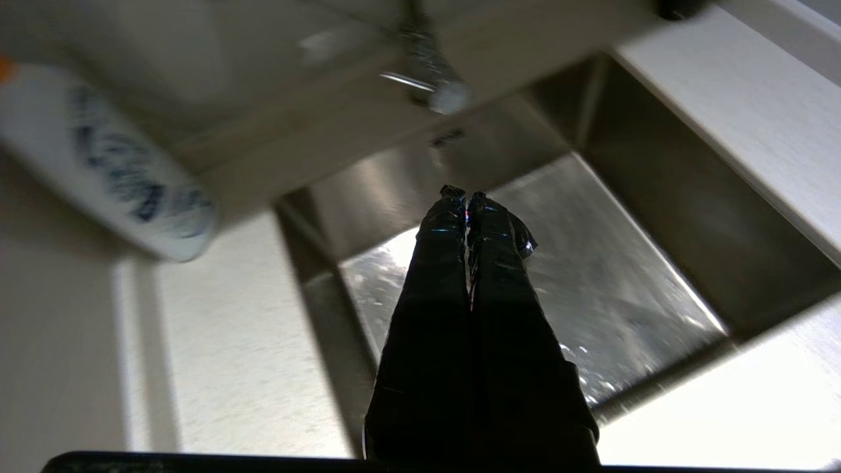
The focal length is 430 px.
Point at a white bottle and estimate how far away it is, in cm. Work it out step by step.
Location: (117, 171)
Opposite edges: (69, 202), (137, 128)
Apparent size = √((137 - 69)² + (202 - 128)²) = 100 px
Physical size ≈ 9.3 cm
Distance from the camera = focal length × physical size / apparent size = 430 × 9.3 / 100 = 40.0 cm
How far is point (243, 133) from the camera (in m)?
0.572
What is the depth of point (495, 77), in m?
0.574
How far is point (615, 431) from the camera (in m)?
0.365
